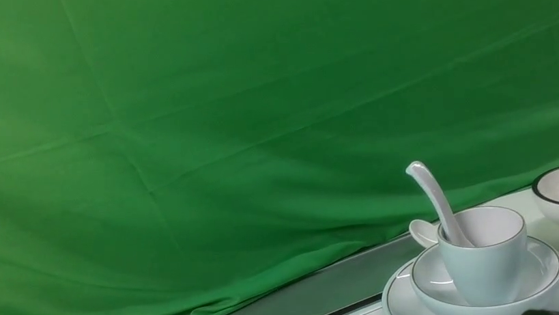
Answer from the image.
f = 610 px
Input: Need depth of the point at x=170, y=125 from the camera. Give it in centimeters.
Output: It's roughly 62.4 cm from the lens.
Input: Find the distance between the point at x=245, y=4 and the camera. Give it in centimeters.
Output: Around 61.8 cm.
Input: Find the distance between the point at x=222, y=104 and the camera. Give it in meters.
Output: It's about 0.634 m away.
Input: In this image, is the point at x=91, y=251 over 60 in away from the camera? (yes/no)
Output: no
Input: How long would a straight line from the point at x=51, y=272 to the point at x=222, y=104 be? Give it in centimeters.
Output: 23.6 cm or so.
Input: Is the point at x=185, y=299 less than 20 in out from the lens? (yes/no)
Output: no
